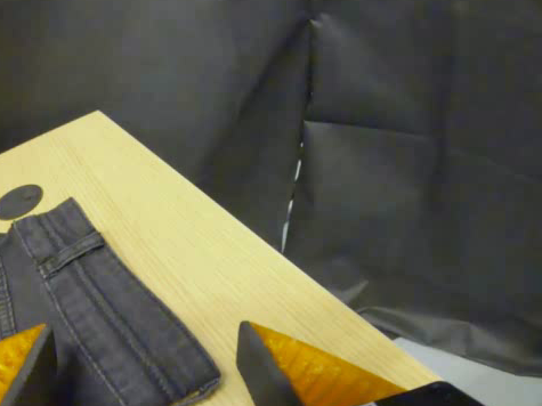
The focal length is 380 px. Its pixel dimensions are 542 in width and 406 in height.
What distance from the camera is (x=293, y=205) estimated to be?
89.2cm

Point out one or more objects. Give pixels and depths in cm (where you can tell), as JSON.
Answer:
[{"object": "jeans", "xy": [83, 311]}, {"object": "table", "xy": [197, 243], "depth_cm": 28.7}]

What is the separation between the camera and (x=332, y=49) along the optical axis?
62.5cm

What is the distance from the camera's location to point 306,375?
10.9 cm

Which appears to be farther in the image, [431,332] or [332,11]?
[431,332]

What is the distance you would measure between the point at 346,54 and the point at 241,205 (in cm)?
39.1

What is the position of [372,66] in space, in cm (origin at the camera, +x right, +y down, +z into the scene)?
(20.5, -27.1, 62.0)

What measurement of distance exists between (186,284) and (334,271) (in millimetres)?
766

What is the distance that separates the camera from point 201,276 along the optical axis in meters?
0.26

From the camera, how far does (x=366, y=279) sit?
0.95m

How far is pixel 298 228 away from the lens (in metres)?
0.93

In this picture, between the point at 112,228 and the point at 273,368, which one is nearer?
the point at 273,368

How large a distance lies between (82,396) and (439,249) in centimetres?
82.7

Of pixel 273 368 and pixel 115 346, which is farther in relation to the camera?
pixel 115 346

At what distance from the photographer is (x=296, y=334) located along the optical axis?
0.730 ft

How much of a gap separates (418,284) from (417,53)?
0.62 meters

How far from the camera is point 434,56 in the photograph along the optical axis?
0.56m

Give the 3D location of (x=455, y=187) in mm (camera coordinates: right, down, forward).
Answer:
(398, -28, 701)
